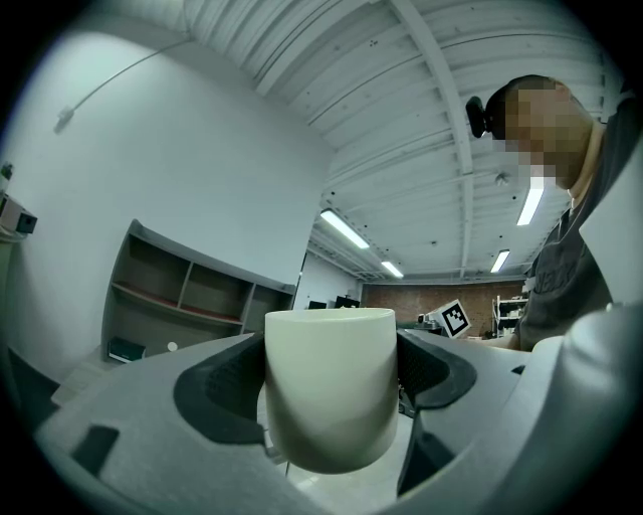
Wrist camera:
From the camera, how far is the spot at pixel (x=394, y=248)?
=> 3522 mm
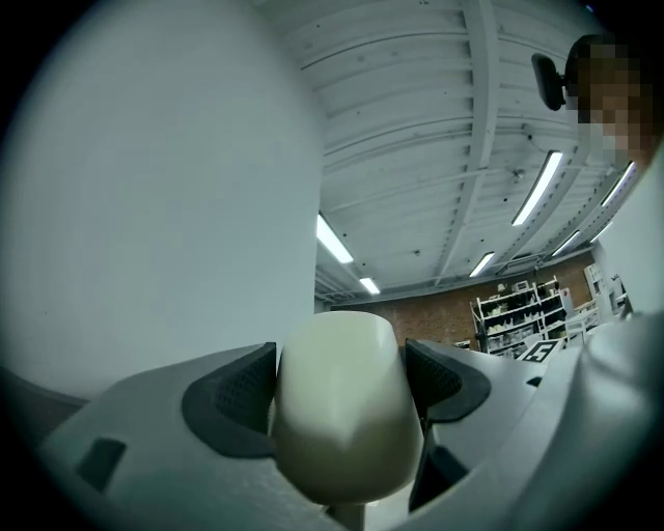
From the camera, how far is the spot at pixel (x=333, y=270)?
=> 3568 mm
